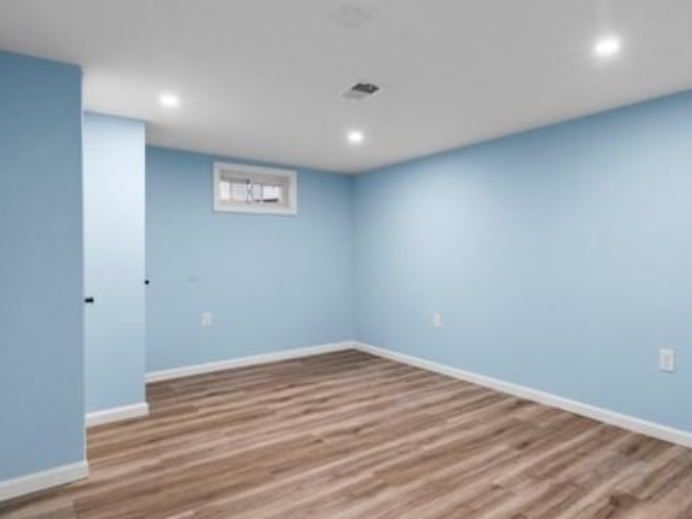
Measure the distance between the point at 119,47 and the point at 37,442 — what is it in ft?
7.02

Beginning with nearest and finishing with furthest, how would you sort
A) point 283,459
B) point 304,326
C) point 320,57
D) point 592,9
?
1. point 592,9
2. point 320,57
3. point 283,459
4. point 304,326

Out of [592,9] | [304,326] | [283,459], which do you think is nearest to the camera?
[592,9]

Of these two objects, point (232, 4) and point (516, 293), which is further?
point (516, 293)

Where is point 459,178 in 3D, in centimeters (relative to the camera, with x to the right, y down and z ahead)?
(117, -83, 451)

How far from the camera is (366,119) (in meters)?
3.68

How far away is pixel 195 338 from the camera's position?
16.9 ft

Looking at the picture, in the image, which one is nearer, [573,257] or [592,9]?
[592,9]

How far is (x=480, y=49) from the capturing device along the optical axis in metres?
2.29

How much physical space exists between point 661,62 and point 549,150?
4.30 ft

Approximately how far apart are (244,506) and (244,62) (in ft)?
7.69

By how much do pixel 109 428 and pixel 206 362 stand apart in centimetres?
151

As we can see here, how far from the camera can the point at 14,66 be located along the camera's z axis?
2735 mm

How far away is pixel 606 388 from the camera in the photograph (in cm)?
321

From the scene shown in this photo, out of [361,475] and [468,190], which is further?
[468,190]

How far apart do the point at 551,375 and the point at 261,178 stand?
3.81 m

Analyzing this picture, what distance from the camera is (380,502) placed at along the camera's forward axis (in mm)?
2413

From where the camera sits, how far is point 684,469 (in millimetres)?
2451

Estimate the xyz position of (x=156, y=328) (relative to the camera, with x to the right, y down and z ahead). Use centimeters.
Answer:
(-178, 65, 494)

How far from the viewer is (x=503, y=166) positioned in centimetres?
402

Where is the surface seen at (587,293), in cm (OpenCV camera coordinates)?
(185, 26, 331)

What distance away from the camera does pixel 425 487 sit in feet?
8.27

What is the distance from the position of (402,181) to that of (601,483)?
3658 mm
